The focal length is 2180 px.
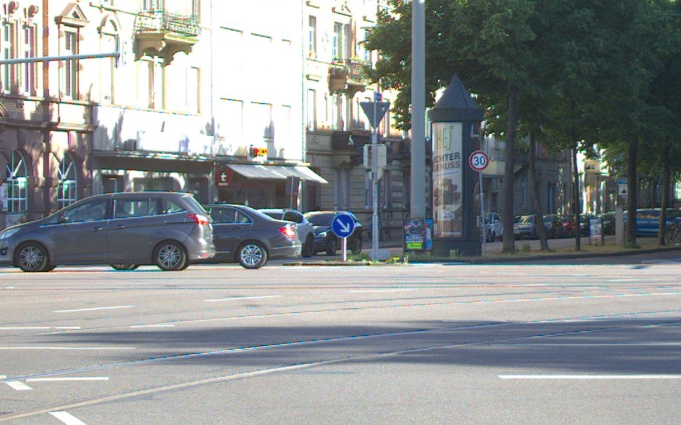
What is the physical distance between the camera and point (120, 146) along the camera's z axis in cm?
7760

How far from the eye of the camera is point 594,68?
6825cm

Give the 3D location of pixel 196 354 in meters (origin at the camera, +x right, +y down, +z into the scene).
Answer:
(-1.25, 1.23, 19.00)

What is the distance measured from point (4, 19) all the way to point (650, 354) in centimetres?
5305

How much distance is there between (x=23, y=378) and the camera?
16791 millimetres

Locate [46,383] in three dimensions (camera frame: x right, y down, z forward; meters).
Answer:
(-2.18, 1.26, 16.32)

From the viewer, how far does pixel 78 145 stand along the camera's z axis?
74.3m

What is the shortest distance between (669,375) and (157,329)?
6.77 meters

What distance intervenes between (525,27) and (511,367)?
4884 centimetres

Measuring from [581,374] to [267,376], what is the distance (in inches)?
98.0

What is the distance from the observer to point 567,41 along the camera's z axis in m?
69.2

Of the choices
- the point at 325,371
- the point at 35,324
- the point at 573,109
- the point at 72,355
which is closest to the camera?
the point at 325,371

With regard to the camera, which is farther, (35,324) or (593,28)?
(593,28)

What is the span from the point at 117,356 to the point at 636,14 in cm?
5219

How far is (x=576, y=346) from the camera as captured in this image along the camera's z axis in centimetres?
1988

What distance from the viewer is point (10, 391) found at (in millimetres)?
15475

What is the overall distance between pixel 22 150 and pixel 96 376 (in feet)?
180

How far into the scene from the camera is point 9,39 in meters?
70.2

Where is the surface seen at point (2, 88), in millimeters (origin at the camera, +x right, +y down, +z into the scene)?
(-10659, -3902, 69462)

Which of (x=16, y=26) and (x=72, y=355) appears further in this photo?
(x=16, y=26)

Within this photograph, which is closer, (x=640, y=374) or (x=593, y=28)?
(x=640, y=374)

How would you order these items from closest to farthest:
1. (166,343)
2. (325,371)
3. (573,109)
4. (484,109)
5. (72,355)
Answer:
1. (325,371)
2. (72,355)
3. (166,343)
4. (484,109)
5. (573,109)

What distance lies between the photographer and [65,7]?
243 ft
